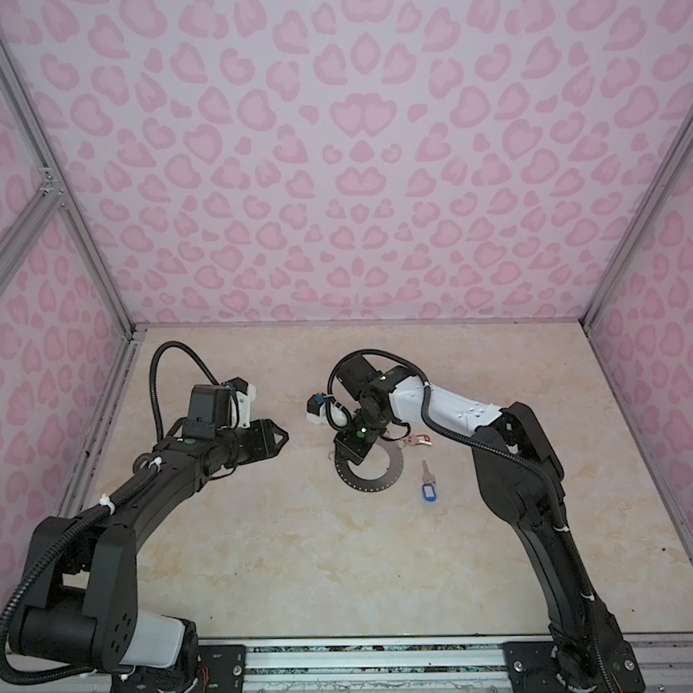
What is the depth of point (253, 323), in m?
1.249
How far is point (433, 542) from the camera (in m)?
0.881
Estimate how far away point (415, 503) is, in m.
0.927
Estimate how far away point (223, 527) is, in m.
0.899
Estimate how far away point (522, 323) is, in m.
1.232
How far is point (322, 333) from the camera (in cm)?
121.5
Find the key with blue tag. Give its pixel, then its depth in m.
(429, 494), 0.926 m
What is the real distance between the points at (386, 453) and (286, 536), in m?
0.260
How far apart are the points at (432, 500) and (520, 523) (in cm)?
30.7
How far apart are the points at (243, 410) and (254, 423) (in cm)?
3.9
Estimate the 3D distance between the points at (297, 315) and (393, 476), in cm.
49.5
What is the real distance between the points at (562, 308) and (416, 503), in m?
0.670
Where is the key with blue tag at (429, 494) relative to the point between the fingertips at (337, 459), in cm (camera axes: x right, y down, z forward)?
17.5, 5.7, -5.1
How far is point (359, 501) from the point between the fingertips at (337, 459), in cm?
9.5
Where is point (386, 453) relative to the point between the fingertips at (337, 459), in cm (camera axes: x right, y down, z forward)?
10.0, -0.8, 2.0
